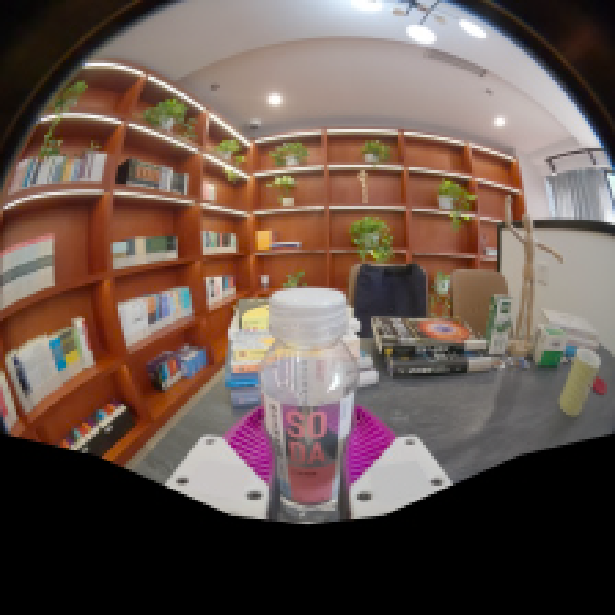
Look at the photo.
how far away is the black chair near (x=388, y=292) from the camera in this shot 1.02 metres, roughly.
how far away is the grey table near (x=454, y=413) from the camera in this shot 0.27 metres, roughly.
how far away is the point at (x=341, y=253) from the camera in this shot 2.44 metres, roughly.
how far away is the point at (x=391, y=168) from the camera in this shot 1.96 metres, roughly.
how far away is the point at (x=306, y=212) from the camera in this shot 2.42 metres, roughly.
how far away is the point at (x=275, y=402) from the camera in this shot 0.11 metres, roughly.
